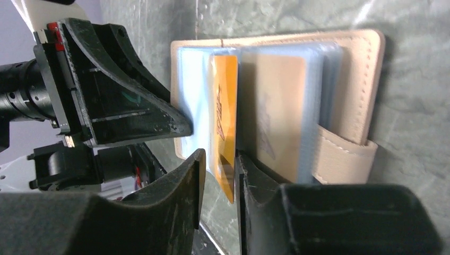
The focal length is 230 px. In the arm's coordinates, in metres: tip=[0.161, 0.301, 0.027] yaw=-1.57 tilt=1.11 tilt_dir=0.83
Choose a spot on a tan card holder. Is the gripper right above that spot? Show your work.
Tan card holder: at (346, 150)
Spot straight below the gripper: (220, 155)
Gap right in the image ~ 0.077 m
Gap up in the image ~ 0.024 m
Image right, in the arm's axes = (cos(yaw), sin(yaw)) = (cos(-1.57), sin(-1.57)) = (0.001, -1.000)
Image up, in the arm's axes = (-sin(yaw), cos(yaw)) = (1.000, 0.001)
Move = gap right * image right + gap up * image up = 0.077 * (0.001, -1.000) + 0.024 * (1.000, 0.001) = (0.024, -0.077) m
Target = tip + move = (0.161, 0.301) + (0.024, -0.077) = (0.185, 0.224) m
Distance to move = sqrt(0.024**2 + (-0.077)**2) = 0.081 m
Lined up (within 0.02 m)? 0.081 >= 0.02, so no
